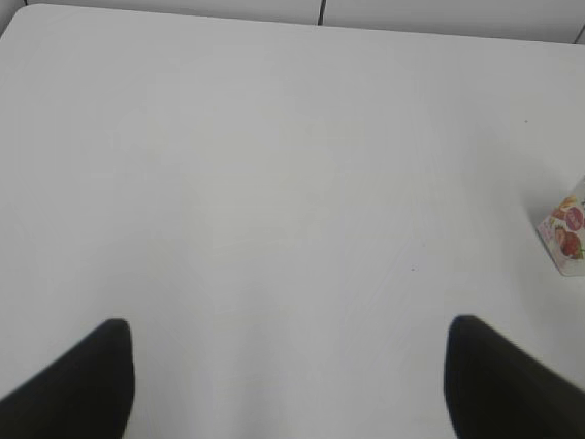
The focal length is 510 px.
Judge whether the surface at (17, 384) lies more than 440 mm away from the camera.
nope
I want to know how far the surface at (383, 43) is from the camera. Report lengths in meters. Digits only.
0.683
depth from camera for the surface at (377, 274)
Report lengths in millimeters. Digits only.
433
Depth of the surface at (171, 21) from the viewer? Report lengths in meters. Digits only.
0.666
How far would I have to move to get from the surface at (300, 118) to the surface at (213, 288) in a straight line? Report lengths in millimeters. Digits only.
240
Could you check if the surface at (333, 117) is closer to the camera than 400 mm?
nope
